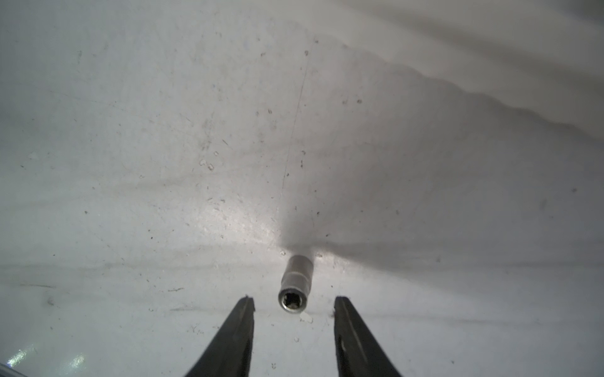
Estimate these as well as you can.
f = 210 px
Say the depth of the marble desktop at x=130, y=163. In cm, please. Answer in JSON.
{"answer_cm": 12.5}

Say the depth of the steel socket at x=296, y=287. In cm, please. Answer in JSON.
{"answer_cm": 10.0}

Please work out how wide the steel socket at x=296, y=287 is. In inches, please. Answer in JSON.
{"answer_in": 0.6}

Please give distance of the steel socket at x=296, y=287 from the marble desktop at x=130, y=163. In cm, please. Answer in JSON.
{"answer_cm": 11.6}

